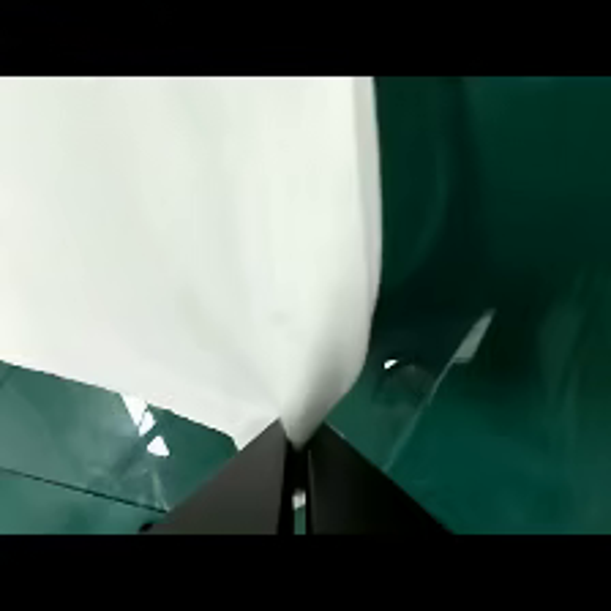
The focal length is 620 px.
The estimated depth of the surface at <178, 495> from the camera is 11.5 inches.
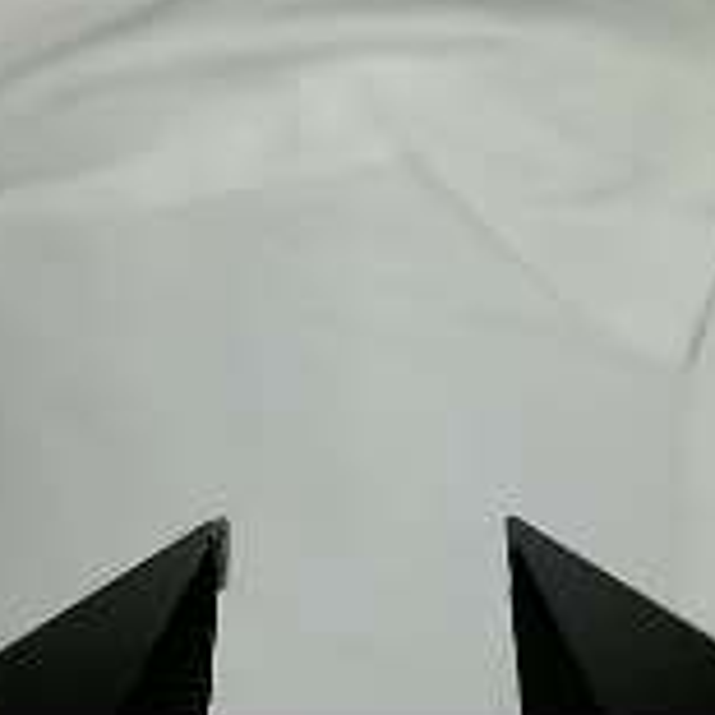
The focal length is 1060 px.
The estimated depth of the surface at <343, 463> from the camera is 14.2 inches.
